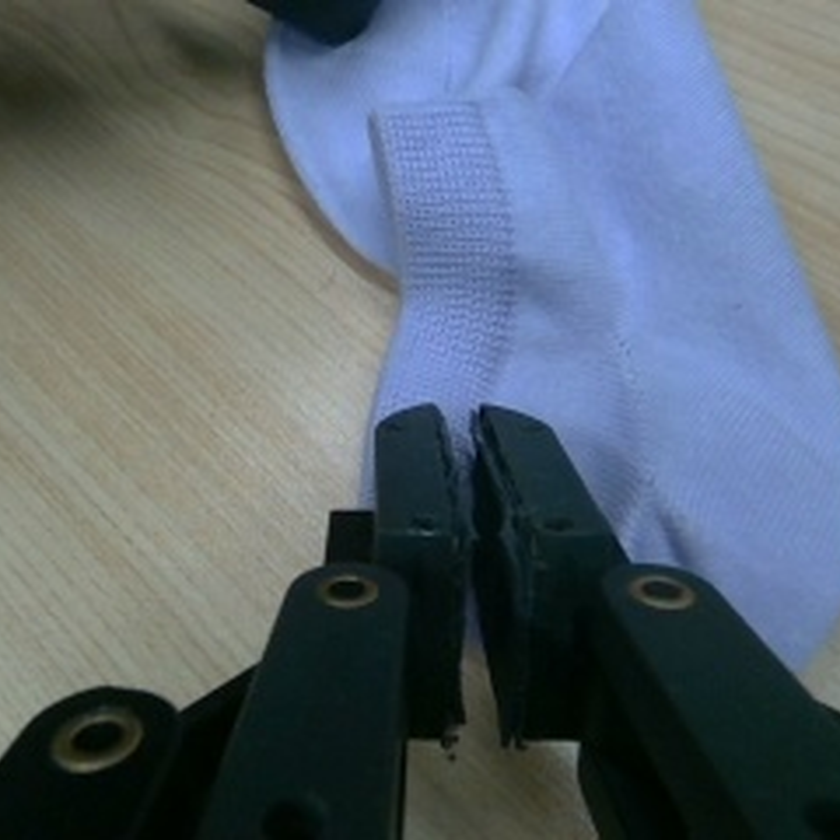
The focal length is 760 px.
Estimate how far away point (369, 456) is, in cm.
11.5
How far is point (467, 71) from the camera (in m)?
0.142
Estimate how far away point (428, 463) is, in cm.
8.6
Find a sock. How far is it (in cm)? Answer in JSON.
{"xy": [519, 148], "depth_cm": 9.8}
